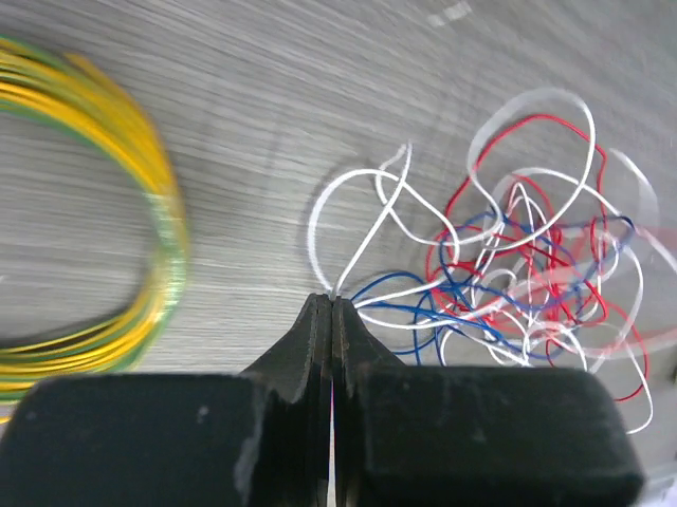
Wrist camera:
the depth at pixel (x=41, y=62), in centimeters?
About 12.6 centimeters from the camera.
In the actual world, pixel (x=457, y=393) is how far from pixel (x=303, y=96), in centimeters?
Roughly 16.5 centimeters in a straight line.
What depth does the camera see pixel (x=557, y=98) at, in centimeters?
It's about 24.3 centimeters away.
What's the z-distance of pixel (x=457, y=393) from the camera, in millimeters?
33 millimeters from the camera.
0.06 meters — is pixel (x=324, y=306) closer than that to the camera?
No.
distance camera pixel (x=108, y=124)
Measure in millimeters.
Looks like 138 millimeters.
